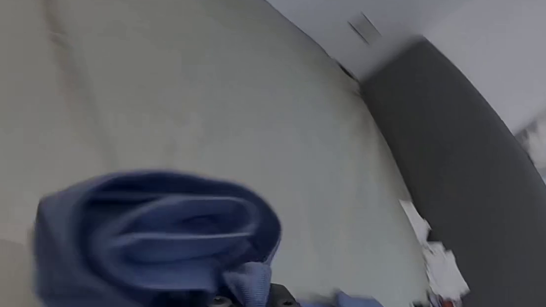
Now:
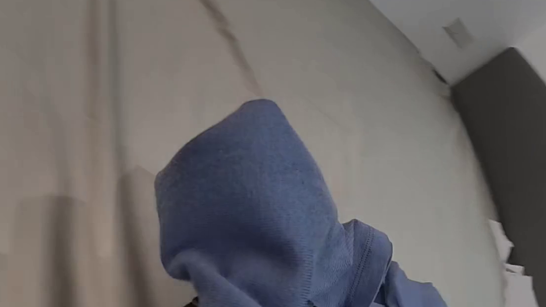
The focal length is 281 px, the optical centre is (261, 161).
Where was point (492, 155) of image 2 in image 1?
[405, 144]
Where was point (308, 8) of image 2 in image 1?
[167, 4]
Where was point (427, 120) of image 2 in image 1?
[310, 108]
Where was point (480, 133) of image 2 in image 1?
[392, 124]
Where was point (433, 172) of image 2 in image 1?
[308, 157]
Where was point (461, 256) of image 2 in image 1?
[347, 245]
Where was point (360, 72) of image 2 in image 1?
[216, 61]
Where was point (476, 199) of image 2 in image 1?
[378, 186]
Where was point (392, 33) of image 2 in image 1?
[287, 31]
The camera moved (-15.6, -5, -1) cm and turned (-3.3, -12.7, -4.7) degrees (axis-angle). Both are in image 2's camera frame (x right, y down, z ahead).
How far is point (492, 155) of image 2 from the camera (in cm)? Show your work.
Same point in image 1: (405, 144)
Lens distortion: too large to triangulate
Depth ≈ 103.1 cm
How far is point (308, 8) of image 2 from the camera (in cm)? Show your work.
Same point in image 1: (167, 4)
Lens distortion: too large to triangulate
Depth ≈ 54.4 cm
